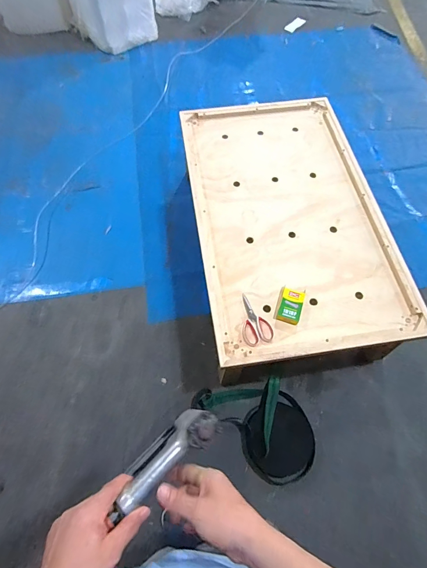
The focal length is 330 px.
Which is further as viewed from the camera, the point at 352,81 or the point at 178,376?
the point at 352,81

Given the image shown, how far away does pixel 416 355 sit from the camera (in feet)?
4.815

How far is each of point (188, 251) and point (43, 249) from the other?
728mm

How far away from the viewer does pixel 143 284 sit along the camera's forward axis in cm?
163.7

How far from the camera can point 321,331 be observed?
111.0cm

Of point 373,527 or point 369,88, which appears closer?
point 373,527

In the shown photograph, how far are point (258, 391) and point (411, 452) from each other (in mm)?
637

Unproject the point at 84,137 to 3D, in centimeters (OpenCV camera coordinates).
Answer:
(-79.2, -90.2, 202.8)

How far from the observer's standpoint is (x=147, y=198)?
1.863 m

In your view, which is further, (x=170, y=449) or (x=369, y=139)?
(x=369, y=139)

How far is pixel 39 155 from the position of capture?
1.946 meters

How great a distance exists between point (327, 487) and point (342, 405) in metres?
0.307

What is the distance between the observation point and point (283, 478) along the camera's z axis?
122.8 cm

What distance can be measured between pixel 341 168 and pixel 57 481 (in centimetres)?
170.2

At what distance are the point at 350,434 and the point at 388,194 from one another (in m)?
1.333

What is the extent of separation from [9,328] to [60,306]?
230 millimetres

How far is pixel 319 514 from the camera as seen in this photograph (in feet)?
3.981

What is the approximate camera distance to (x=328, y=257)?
1251mm

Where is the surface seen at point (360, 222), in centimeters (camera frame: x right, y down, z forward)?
(58.3, -24.4, 131.1)

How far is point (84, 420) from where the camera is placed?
134.4 cm

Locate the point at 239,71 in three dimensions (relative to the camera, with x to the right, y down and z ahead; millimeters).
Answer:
(186, -1534, 2375)

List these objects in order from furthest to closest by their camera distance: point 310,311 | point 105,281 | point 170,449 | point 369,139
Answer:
point 369,139
point 105,281
point 310,311
point 170,449

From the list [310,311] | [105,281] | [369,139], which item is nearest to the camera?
[310,311]
